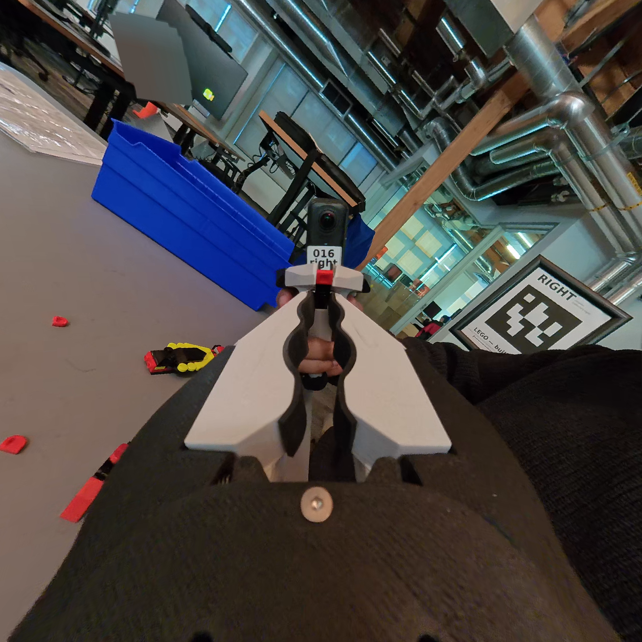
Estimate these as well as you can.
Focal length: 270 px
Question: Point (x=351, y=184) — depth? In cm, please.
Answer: 160.6

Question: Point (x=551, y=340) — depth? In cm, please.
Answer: 70.9

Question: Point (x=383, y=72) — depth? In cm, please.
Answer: 362.6

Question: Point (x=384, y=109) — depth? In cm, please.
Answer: 435.8

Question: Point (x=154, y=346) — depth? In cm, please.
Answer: 24.4

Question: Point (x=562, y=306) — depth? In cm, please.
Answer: 70.5

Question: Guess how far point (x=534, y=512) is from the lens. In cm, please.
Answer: 5.3

